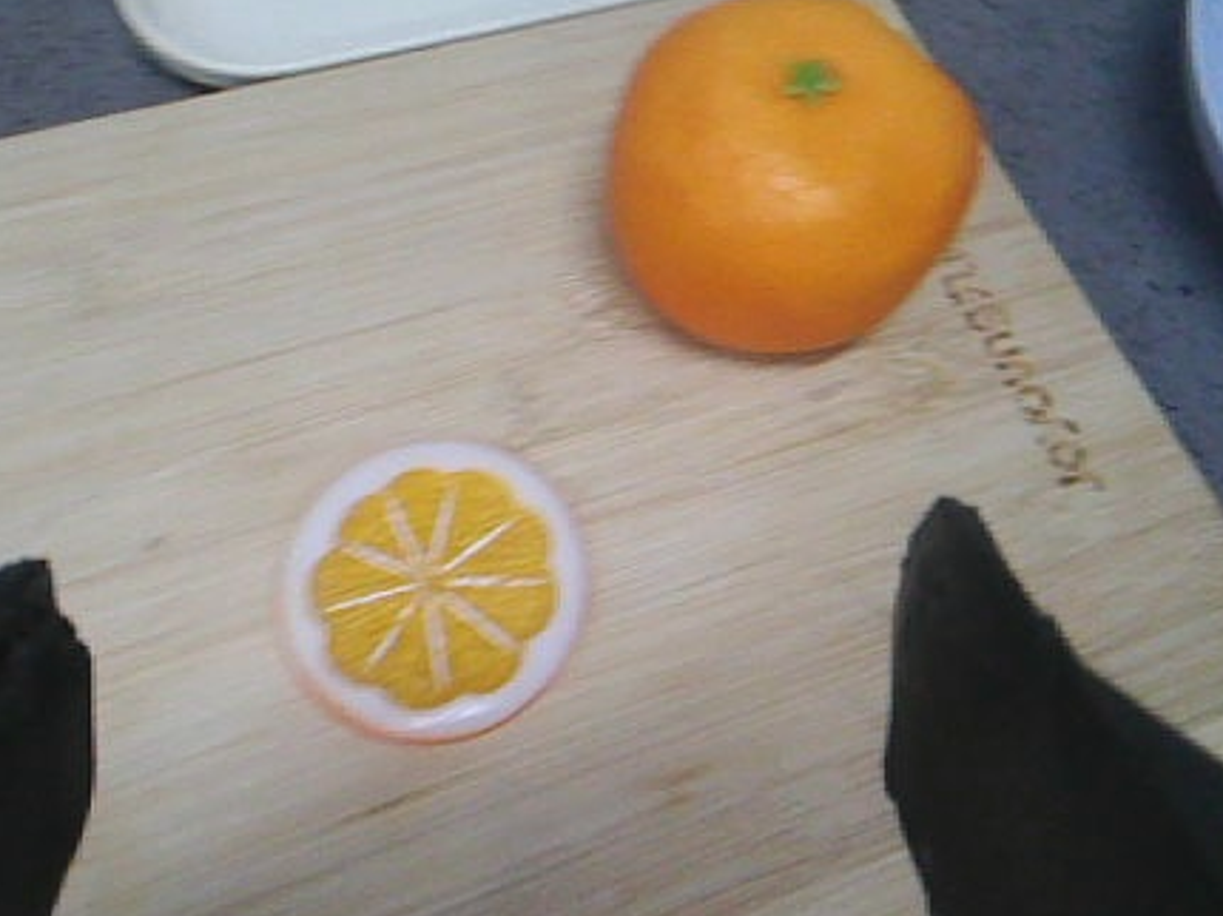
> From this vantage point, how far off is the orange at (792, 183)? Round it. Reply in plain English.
The depth of the orange at (792, 183) is 26 centimetres.
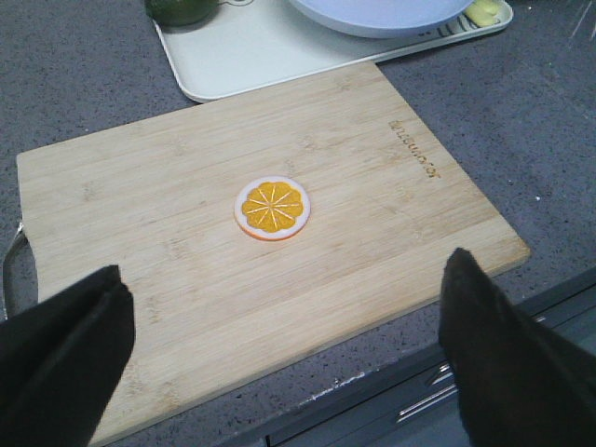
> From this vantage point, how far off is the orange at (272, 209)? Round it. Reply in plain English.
The depth of the orange at (272, 209) is 34 centimetres.
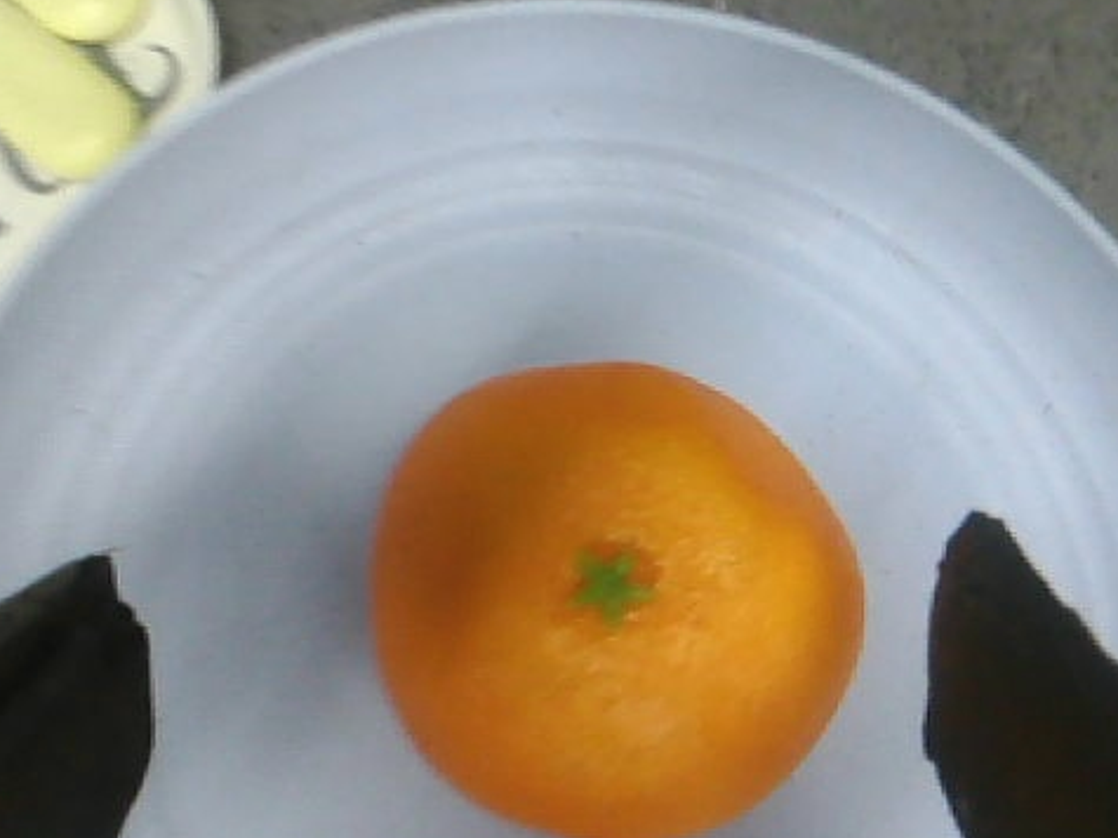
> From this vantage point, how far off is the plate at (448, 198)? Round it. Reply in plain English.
The depth of the plate at (448, 198) is 22 centimetres.
